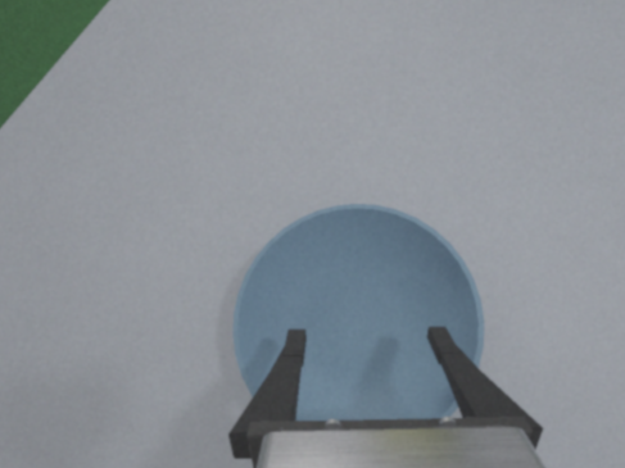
Query: If the gripper were to line up with the spot at pixel x=623, y=32, would it shift left or right? Tell me briefly.
Result: I'm going with right.
Query: relative position of the spot at pixel x=54, y=104 wrt fingertips in gripper coords
Use centimetres. Tell me briefly.
Result: The spot at pixel x=54, y=104 is 26.6 cm to the left, 11.2 cm up and 19.6 cm forward.
Query: how far ahead of the gripper tips is the bowl seen at x=358, y=313 along its axis
Use centimetres. Tell me briefly.
Result: I'd say 4.1 cm.
